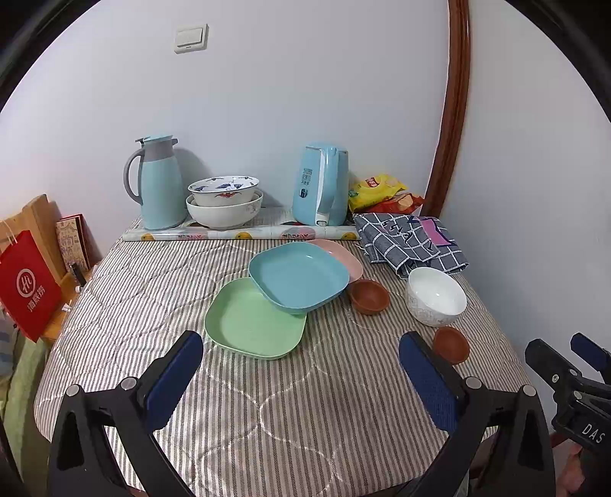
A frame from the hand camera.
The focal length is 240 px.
From the viewpoint of this photo, the spot at pixel 256,458 is 19.3 centimeters away.
From the viewpoint of this photo, the spot at pixel 474,341 is 33.8 centimeters away.
The depth of the spot at pixel 182,174 is 58.7 centimeters.
In camera coordinates, the spot at pixel 193,268 has a depth of 43.7 centimeters.
